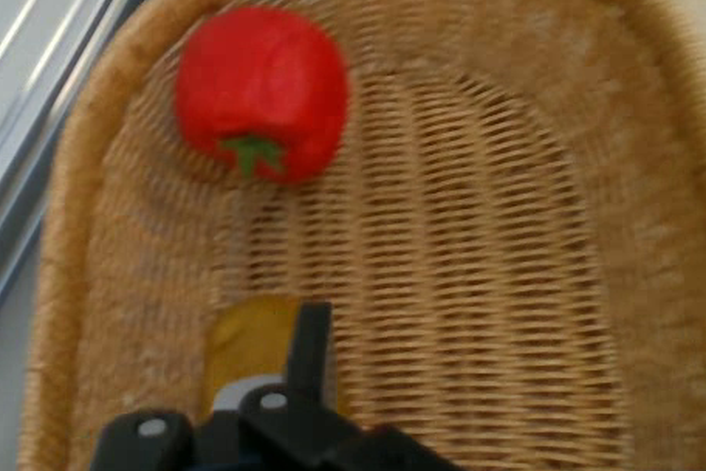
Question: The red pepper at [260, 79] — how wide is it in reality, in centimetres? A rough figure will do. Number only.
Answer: 7

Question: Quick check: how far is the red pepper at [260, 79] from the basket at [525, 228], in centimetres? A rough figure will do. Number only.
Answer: 13

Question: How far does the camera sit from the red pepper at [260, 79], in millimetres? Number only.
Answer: 381

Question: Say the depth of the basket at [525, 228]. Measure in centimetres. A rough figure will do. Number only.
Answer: 40

